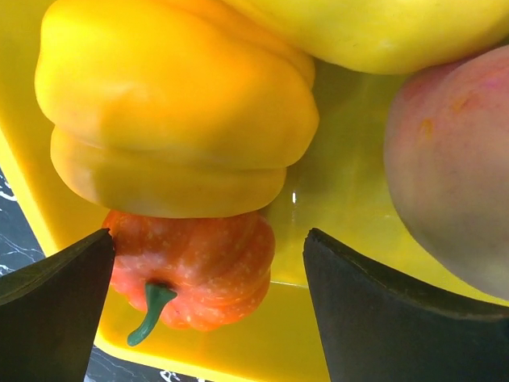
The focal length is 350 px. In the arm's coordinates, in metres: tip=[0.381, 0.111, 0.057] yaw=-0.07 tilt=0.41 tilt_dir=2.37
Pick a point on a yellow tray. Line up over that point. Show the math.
Yellow tray: at (265, 349)
Where the gripper would land: (194, 233)
Offset right in the image ≈ 0.037 m
Offset up in the image ≈ -0.069 m
Image right, in the arm's axes = (cos(yaw), sin(yaw)) = (cos(-0.07), sin(-0.07)) = (0.998, -0.070)
Image up, in the arm's axes = (-sin(yaw), cos(yaw)) = (0.070, 0.998)
Move = offset right × image right + offset up × image up = 0.037 × (0.998, -0.070) + (-0.069) × (0.070, 0.998) = (0.032, -0.071) m
New position = tip + move = (0.381, 0.111) + (0.032, -0.071) = (0.413, 0.040) m
Distance to move = √(0.032² + (-0.071)²) = 0.078 m
Already lined up (within 0.02 m)? 0.078 ≥ 0.02, so no
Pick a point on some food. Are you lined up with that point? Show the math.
Food: at (469, 136)
Where the gripper would land: (194, 233)
Offset right in the image ≈ 0.072 m
Offset up in the image ≈ 0.068 m
Image right, in the arm's axes = (cos(yaw), sin(yaw)) = (cos(-0.07), sin(-0.07)) = (0.998, -0.070)
Image up, in the arm's axes = (-sin(yaw), cos(yaw)) = (0.070, 0.998)
Move = offset right × image right + offset up × image up = 0.072 × (0.998, -0.070) + 0.068 × (0.070, 0.998) = (0.077, 0.063) m
New position = tip + move = (0.381, 0.111) + (0.077, 0.063) = (0.458, 0.174) m
Distance to move = √(0.077² + 0.063²) = 0.099 m
Lined up (within 0.02 m)? 0.099 ≥ 0.02, so no
